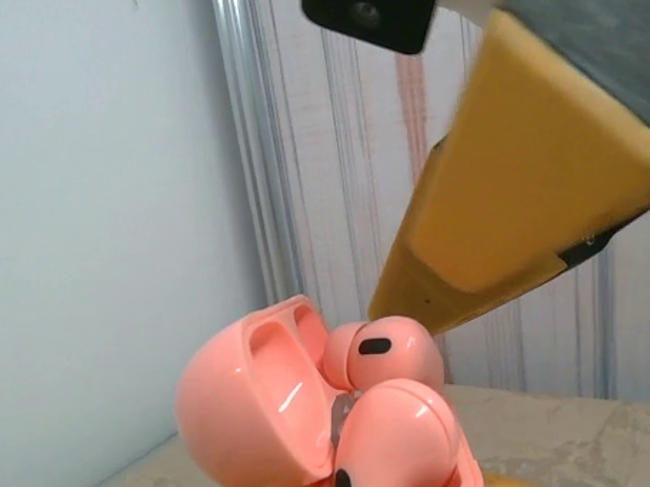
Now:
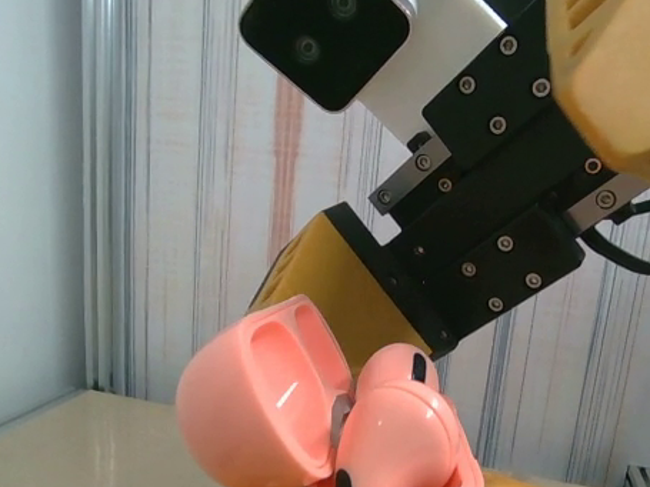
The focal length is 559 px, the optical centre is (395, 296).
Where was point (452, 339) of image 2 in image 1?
moved
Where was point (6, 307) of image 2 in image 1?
[207, 306]
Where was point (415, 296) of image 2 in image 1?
moved
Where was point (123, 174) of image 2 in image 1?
[277, 173]
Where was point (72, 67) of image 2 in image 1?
[220, 87]
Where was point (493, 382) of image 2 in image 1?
out of view
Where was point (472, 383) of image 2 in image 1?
[643, 318]
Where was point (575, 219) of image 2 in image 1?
moved
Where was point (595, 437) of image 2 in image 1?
out of view
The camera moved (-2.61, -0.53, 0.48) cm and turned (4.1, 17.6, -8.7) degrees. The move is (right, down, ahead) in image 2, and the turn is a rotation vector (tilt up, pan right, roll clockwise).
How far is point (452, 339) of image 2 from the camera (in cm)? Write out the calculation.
In image 1: it moved, so can't triangulate
Depth by eye ≈ 19.3 cm
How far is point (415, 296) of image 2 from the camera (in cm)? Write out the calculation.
In image 1: it moved, so can't triangulate
Depth by eye ≈ 18.9 cm
